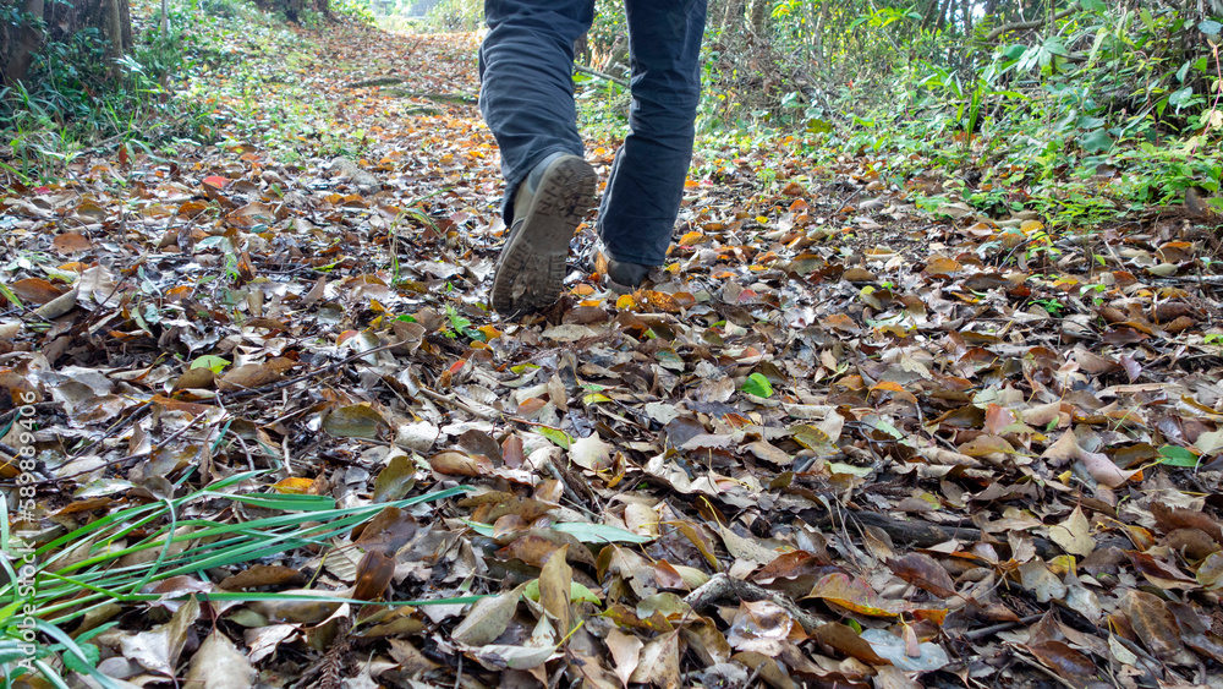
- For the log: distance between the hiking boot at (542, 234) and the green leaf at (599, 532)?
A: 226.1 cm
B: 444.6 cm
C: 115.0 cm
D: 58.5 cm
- D
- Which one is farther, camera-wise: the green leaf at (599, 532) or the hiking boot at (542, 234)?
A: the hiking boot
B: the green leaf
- A
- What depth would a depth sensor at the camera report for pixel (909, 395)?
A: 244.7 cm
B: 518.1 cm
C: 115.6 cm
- C
